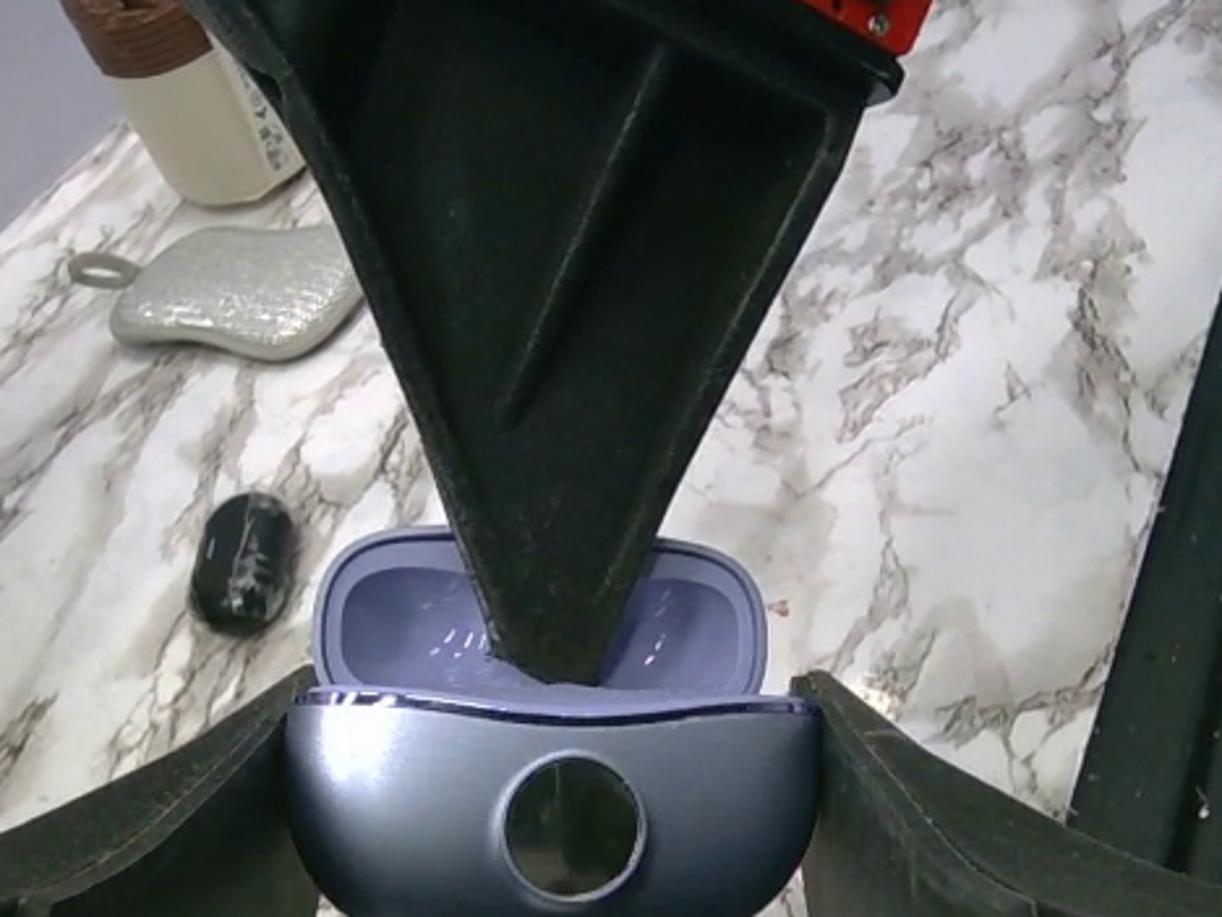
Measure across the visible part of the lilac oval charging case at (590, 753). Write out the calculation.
Real size: about 6.2 cm
Edge pixels: (287, 736), (816, 766)
Size in pixels = sqrt((816 - 287)^2 + (766 - 736)^2) = 530 px
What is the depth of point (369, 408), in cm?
48.1
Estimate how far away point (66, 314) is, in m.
0.59
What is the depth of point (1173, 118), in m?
0.47
